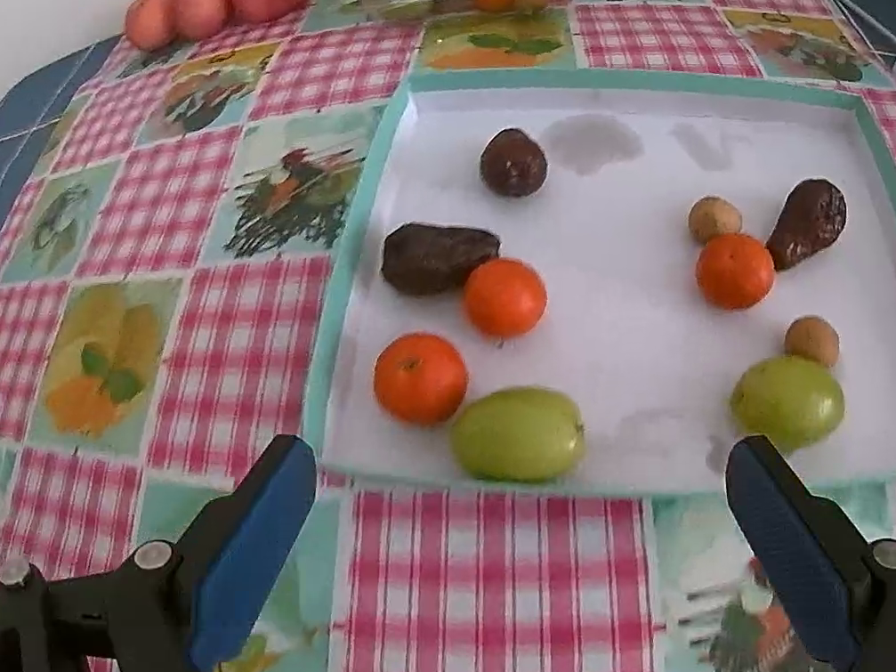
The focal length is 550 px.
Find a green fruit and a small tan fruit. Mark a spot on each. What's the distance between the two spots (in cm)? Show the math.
Green fruit: at (517, 433), depth: about 19.3 cm
Small tan fruit: at (813, 340), depth: about 21.2 cm
Offset across the image: about 13.2 cm
Depth offset = 21.2 - 19.3 = 1.9 cm
Straight-line distance = sqrt(offset across the image^2 + depth offset^2) = sqrt(13.2^2 + 1.9^2) = 13.3 cm
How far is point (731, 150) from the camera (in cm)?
29.7
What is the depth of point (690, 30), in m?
0.366
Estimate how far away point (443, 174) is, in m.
0.302
